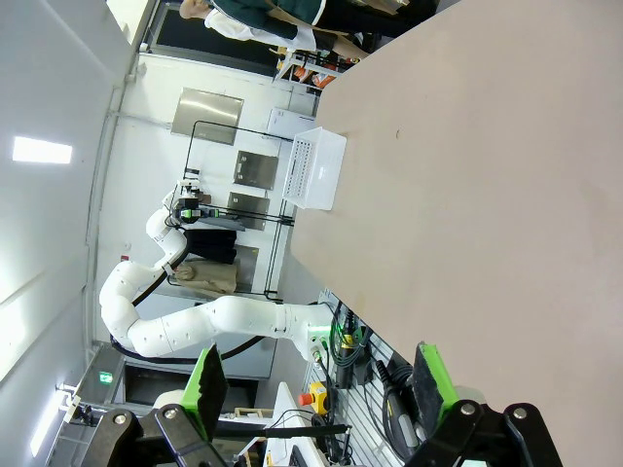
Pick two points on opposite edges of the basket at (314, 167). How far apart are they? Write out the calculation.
True span ≈ 19.8 cm
Edges: (305, 208), (322, 129)
Apparent span = √((322 - 305)² + (208 - 129)²) = 81 px
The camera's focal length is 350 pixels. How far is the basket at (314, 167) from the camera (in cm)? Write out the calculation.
Depth = focal length · true span / apparent span = 350 · 19.8 / 81 = 85.6 cm
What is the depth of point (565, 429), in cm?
23.6
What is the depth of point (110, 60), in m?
2.681
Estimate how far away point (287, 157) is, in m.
4.190
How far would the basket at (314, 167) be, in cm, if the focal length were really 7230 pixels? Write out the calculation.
Depth = focal length · true span / apparent span = 7230 · 19.8 / 81 = 1767.3 cm
